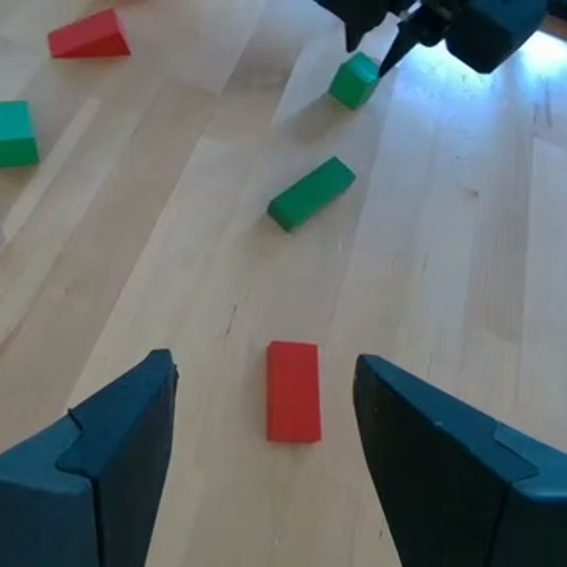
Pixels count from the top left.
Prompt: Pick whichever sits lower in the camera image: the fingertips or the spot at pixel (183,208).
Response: the fingertips

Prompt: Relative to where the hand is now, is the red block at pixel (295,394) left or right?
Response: right

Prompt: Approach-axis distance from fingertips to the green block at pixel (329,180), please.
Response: 309 mm

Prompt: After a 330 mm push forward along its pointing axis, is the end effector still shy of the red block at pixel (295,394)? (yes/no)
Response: no

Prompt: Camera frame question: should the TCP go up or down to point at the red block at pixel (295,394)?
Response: down

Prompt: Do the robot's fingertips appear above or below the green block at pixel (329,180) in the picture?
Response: below

